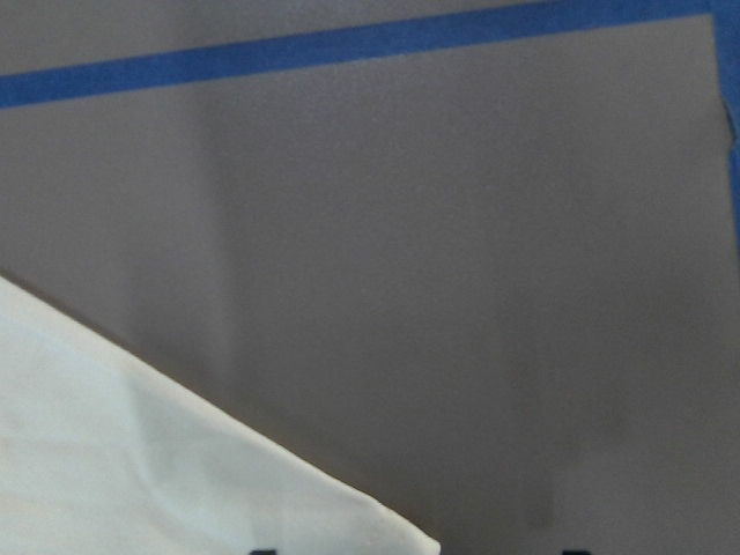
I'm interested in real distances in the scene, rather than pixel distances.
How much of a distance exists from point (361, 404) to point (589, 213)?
91 mm

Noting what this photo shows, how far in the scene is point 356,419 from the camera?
0.166 m

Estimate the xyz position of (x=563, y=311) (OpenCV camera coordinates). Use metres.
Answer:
(0.059, 0.011, 0.163)

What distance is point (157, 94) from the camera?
16.5cm

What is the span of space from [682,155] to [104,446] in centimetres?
19.7

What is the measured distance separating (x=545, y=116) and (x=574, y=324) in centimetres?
6.4

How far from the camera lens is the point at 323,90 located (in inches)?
6.43

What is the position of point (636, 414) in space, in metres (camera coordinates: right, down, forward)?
(0.081, 0.042, 0.163)

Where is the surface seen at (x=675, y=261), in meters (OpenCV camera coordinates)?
(0.092, -0.004, 0.161)

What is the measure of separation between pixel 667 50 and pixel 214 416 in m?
0.176

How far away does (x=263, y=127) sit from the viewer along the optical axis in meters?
0.164

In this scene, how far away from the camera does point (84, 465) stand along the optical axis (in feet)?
0.542

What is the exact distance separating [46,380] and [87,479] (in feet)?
0.108

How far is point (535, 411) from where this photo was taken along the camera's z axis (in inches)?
6.46

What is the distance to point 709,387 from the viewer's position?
16.2 cm

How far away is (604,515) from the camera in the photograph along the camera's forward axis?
164 millimetres

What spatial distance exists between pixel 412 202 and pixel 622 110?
0.069 m

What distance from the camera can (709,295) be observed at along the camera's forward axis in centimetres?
16.1
